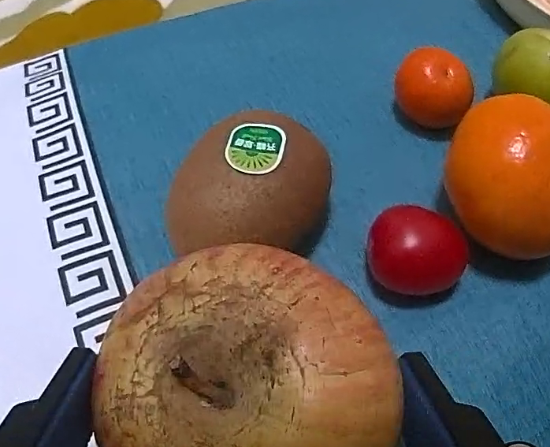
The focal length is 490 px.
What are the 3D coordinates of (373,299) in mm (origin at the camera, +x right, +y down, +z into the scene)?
(34, 26, 164)

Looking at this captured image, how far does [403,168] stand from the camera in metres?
0.20

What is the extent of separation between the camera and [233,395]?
0.09 metres

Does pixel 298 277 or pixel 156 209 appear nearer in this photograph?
pixel 298 277

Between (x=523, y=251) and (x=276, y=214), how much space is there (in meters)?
0.09

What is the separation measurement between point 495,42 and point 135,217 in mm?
232

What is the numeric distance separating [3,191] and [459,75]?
20.3cm

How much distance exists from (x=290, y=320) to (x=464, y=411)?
4.0 cm

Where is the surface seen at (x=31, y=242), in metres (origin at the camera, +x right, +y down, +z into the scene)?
(-0.093, 0.007, 0.170)

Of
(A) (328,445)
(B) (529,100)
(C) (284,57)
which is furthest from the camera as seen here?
(C) (284,57)

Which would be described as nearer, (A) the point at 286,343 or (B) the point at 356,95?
(A) the point at 286,343

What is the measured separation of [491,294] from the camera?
0.543ft

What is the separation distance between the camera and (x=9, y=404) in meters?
0.13

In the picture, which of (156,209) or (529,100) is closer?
(529,100)

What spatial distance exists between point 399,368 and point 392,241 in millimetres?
53

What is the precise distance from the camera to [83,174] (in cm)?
19.1

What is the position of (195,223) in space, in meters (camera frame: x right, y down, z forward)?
(-0.024, 0.000, 0.146)

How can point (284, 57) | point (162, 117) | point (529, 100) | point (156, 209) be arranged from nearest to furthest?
point (529, 100) < point (156, 209) < point (162, 117) < point (284, 57)

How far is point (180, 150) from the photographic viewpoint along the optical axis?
0.20m

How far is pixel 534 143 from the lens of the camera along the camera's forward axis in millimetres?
143

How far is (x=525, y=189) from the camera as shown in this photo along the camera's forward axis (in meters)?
0.14

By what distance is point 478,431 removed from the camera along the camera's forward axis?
8.0cm

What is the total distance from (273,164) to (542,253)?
0.10 metres
